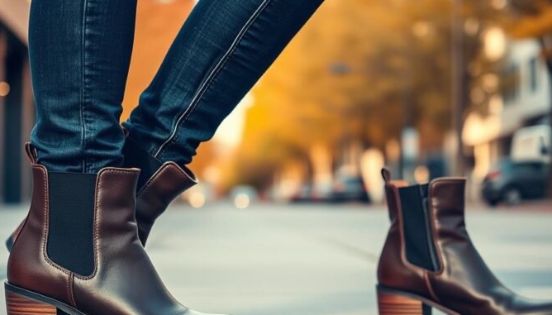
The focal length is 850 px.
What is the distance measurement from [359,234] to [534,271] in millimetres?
4726

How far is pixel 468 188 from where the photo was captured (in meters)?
41.7

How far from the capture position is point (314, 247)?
6.72m

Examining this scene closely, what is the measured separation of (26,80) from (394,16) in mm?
13681

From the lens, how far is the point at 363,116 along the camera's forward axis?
36.9 metres

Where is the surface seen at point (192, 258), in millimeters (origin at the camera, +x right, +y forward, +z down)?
(-523, 5360, 635)

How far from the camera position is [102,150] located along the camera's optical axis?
6.08ft

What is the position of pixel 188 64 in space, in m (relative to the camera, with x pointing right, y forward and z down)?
(-0.20, 1.96, -0.21)

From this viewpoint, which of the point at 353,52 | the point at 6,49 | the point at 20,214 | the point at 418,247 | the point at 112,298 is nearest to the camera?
the point at 112,298

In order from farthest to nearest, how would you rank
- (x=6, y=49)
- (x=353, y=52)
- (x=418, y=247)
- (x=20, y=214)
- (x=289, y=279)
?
(x=353, y=52), (x=6, y=49), (x=20, y=214), (x=289, y=279), (x=418, y=247)

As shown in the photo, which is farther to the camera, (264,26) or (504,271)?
(504,271)

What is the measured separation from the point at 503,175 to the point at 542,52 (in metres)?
3.53

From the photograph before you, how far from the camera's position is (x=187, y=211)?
78.3 ft

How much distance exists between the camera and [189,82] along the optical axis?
1.95 meters

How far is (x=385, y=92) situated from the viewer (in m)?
33.3

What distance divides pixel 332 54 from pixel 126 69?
3451cm

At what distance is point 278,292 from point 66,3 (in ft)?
5.93

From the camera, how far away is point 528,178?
23664 mm

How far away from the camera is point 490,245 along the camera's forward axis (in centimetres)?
710

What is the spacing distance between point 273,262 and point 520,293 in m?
1.98

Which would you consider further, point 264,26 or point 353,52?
point 353,52

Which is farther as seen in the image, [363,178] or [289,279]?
[363,178]

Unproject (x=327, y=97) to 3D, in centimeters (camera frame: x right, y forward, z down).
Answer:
(220, 3647, -256)
